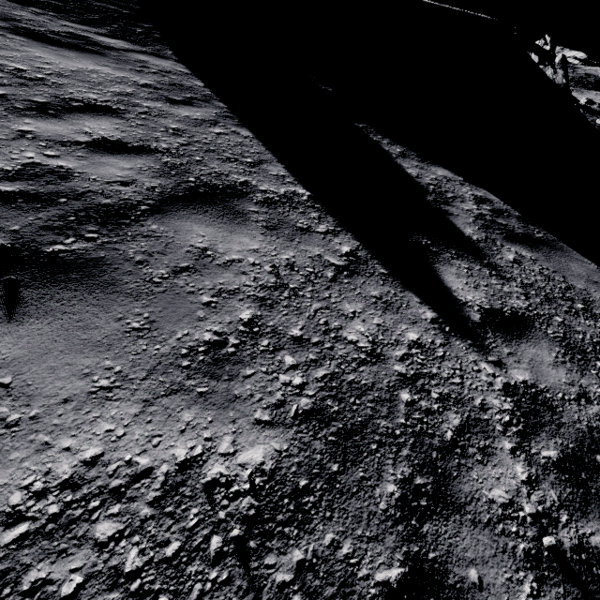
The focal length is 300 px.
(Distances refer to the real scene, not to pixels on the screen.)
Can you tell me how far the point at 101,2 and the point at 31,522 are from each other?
40.0 feet

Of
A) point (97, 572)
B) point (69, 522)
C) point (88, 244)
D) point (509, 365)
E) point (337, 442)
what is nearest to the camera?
point (97, 572)

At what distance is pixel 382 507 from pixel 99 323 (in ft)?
5.68

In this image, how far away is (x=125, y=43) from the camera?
6.39 meters

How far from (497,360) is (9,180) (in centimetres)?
400

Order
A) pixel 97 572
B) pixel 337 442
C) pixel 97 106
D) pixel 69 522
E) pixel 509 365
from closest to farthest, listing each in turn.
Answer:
pixel 97 572 < pixel 69 522 < pixel 337 442 < pixel 509 365 < pixel 97 106

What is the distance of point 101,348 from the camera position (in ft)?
5.17

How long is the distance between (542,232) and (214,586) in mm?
5866

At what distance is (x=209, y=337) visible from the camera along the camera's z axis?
1788mm

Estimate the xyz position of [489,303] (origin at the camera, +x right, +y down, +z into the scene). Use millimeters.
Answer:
(1801, 31, 2846)

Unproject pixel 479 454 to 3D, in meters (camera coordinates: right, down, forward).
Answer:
(1.02, 0.88, 1.70)

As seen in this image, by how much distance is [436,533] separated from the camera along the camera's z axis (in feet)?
4.48

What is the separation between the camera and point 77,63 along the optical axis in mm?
4582

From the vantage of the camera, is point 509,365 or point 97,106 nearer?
point 509,365

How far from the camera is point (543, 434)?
6.29 feet

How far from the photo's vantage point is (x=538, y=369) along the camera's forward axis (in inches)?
92.6

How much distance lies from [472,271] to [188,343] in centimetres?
293

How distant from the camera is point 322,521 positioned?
128cm

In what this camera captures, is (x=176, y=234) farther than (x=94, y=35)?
No

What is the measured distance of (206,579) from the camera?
1068mm

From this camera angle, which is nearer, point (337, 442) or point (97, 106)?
point (337, 442)

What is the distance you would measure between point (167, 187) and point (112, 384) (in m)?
2.04

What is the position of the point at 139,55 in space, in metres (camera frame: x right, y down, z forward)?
(-3.17, -4.81, 5.91)
